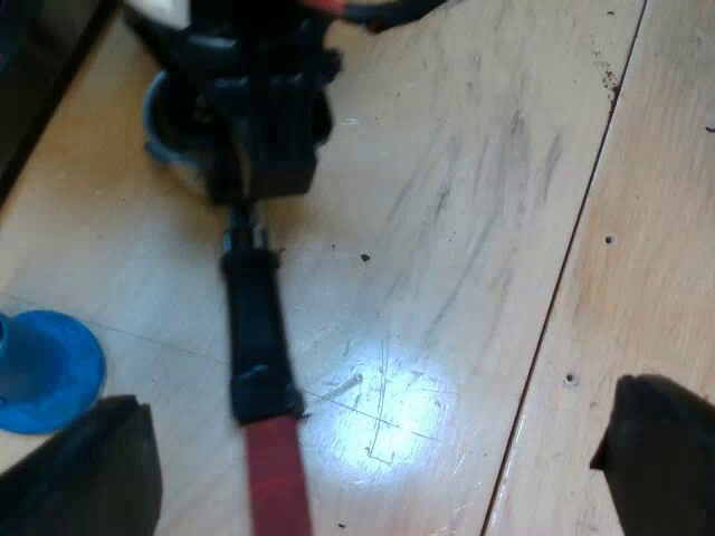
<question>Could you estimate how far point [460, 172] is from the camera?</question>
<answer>32.4 cm</answer>
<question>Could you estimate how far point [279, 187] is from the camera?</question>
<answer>21.0 cm</answer>
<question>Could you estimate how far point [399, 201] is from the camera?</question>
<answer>31.7 cm</answer>
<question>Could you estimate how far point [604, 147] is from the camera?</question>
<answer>33.3 cm</answer>
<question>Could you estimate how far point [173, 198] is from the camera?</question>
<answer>30.9 cm</answer>
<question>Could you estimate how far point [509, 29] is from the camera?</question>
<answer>34.9 cm</answer>
